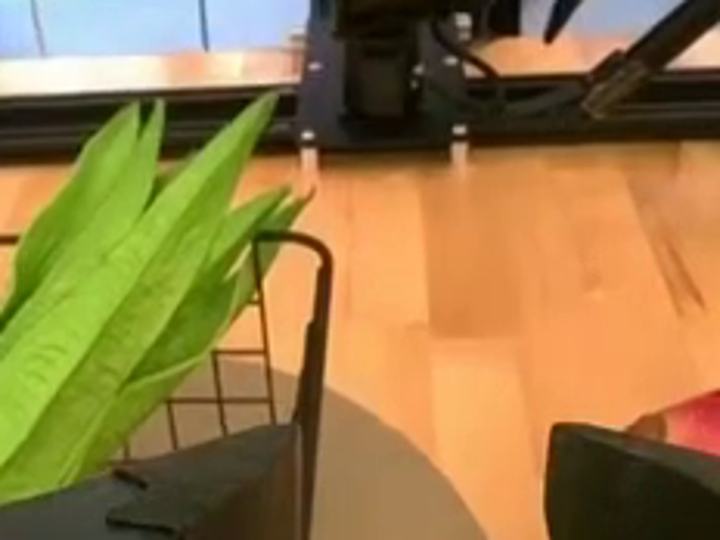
What's the as-the-crow-flies distance from point column 600, row 392 to point column 718, row 128? Measure in millimetres. No need to be exact.
298
What's the as-the-crow-flies distance from point column 653, row 200 to point column 709, row 10? Measure in millimetres. No need to be exact.
134
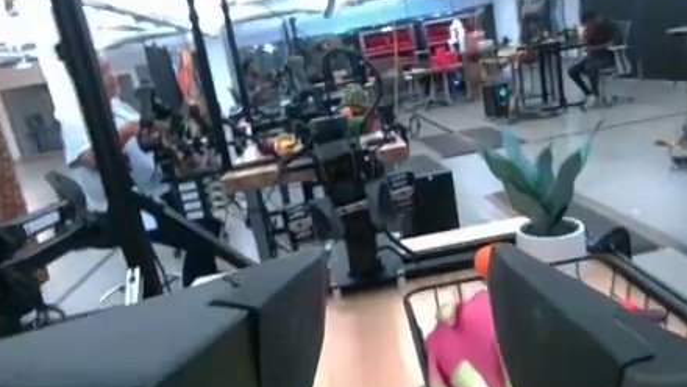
What's the as-the-crow-flies distance from point column 548, row 245 to point column 484, row 211? Measure in millimetres. No need to be exact.
2600
What's the as-the-crow-flies distance from point column 506, row 150 to point column 634, row 297? Measure in millimetres. No need to be exact.
259
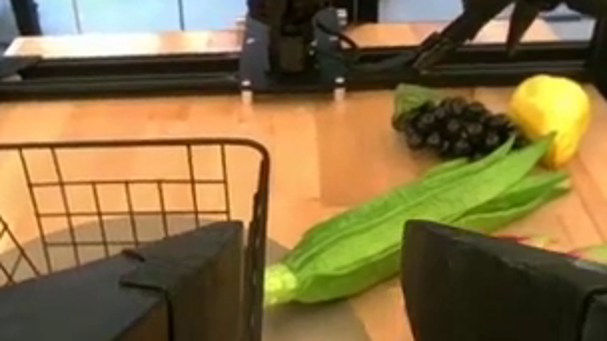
What's the as-the-crow-flies distance from point column 156, row 270 to point column 142, row 50? Measure in millimetres. No need to be exact.
838
What's the as-the-crow-flies distance from point column 60, row 248 to point column 132, row 62? Measure in millimetres. No need to be exact.
324
